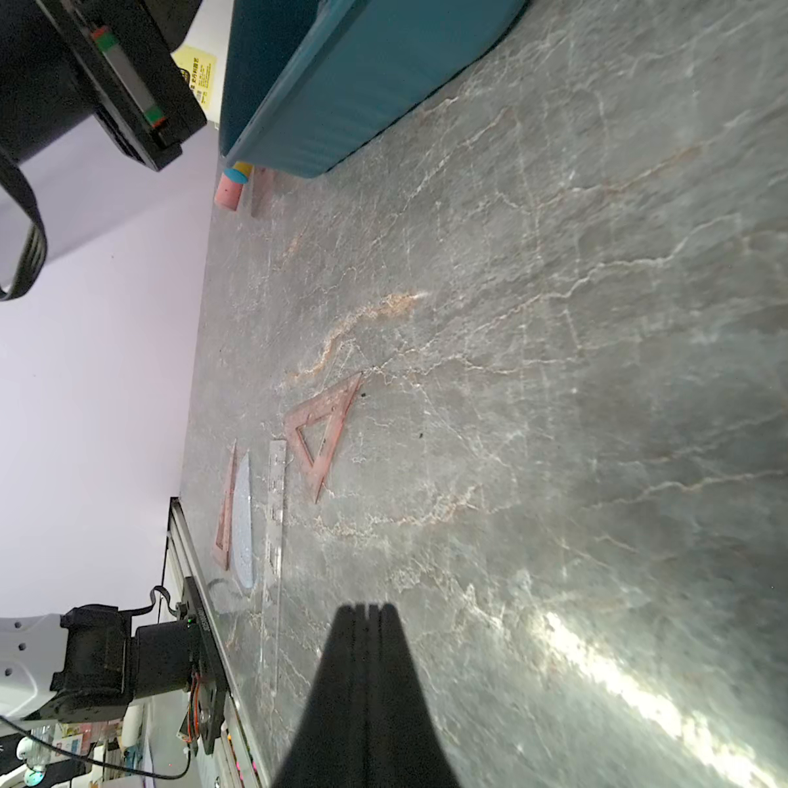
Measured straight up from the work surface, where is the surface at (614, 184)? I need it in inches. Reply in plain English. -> It's 0.0 inches up.
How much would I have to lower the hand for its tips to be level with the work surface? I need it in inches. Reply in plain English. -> The tips are 2.6 inches up.
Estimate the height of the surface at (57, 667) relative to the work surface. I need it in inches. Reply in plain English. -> It's 5.2 inches up.
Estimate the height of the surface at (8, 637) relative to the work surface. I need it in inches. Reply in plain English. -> Its height is 6.8 inches.
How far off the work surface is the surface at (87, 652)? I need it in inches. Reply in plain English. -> It's 4.4 inches up.
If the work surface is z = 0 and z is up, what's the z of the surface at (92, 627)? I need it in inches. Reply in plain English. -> Its height is 4.3 inches.
